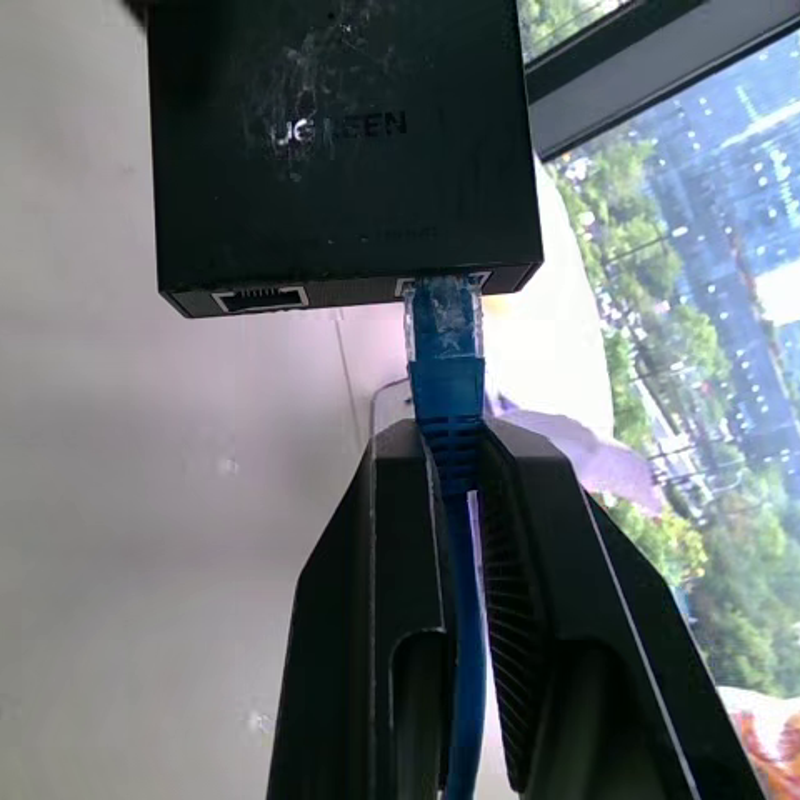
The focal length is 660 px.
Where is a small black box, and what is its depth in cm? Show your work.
Position in the image: (344, 157)
Edge pixels: (154, 160), (529, 141)
Span in pixels = √((529 - 154)² + (160 - 141)²) = 375 px
Real span ≈ 5.3 cm
Distance from the camera = focal length · real span / span in pixels = 660 · 5.3 / 375 = 9.3 cm
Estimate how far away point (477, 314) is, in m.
0.092
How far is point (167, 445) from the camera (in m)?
0.244
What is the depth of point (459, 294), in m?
0.092
